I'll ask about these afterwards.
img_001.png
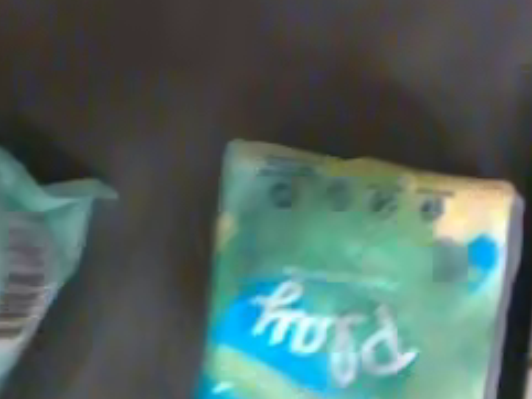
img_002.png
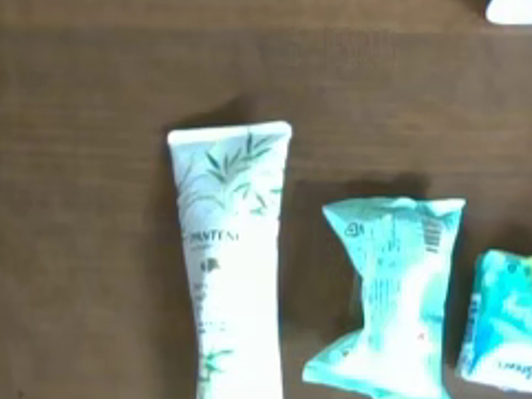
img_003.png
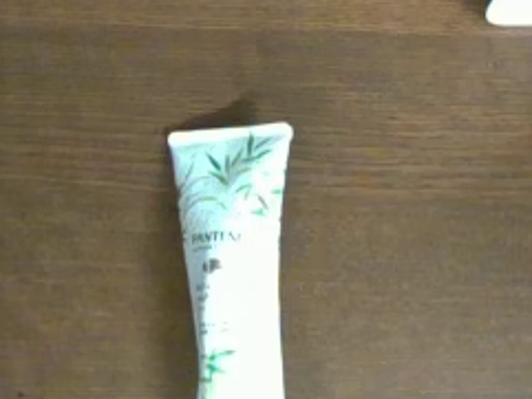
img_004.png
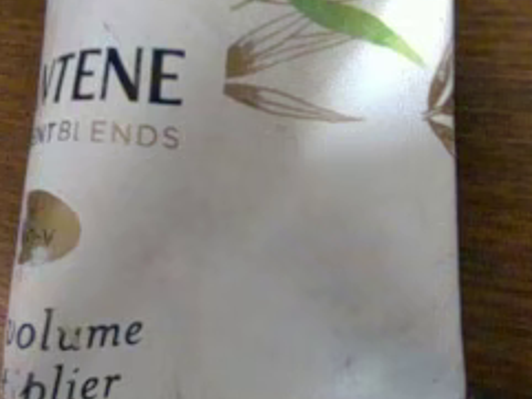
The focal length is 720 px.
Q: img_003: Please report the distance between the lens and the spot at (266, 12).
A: I'd estimate 452 mm.
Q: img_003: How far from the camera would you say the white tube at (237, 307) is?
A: Estimated at 391 mm.
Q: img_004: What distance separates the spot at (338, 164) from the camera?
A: Close to 81 mm.
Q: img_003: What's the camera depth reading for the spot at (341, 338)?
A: Somewhere near 432 mm.
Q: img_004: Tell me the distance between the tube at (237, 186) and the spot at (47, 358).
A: About 27 mm apart.
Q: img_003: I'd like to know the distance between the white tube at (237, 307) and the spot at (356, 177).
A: About 114 mm, straight-line.
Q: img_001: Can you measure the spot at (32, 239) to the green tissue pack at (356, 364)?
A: Approximately 70 mm.
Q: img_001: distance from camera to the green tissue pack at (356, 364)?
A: The green tissue pack at (356, 364) sits about 122 mm away.
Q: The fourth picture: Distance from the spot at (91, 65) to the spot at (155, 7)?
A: Estimated: 9 mm.
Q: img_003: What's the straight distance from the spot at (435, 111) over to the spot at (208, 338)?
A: Roughly 199 mm.
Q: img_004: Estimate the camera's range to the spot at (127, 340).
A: The depth is 76 mm.
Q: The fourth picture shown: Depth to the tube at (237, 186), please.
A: 79 mm.
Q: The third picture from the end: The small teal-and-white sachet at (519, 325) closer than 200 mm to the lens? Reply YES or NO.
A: NO.
